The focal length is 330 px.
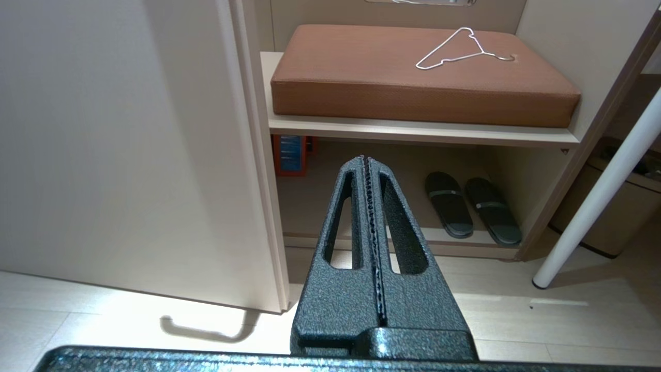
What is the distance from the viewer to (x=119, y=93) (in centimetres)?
50.5

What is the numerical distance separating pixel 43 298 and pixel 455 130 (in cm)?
114.2

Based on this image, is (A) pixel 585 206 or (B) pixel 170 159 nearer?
(B) pixel 170 159

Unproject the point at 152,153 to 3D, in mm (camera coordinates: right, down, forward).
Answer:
(-309, -56, 574)

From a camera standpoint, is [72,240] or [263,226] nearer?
[263,226]

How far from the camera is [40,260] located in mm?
876

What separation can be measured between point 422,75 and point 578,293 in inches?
29.03

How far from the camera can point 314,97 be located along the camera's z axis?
0.75 meters

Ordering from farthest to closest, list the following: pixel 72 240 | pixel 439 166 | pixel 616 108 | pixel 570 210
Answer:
1. pixel 439 166
2. pixel 570 210
3. pixel 72 240
4. pixel 616 108

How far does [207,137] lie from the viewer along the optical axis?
534mm

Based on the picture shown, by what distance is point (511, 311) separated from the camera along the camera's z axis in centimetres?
87.1

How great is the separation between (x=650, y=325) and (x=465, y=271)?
448 millimetres

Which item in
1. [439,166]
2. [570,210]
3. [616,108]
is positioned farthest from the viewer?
[439,166]

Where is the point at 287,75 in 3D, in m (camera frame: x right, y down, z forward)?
(-0.098, -0.249, 0.747)

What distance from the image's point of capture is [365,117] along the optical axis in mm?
773

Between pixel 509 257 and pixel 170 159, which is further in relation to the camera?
pixel 509 257

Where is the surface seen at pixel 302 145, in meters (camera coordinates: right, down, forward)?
(-0.100, -0.139, 1.142)

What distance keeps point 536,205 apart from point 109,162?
98.4cm

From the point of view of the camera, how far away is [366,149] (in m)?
1.26

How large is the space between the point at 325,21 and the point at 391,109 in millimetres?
493

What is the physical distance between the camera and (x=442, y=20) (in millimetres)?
1049

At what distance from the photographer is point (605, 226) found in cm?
95.5

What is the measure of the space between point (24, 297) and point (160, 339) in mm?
422
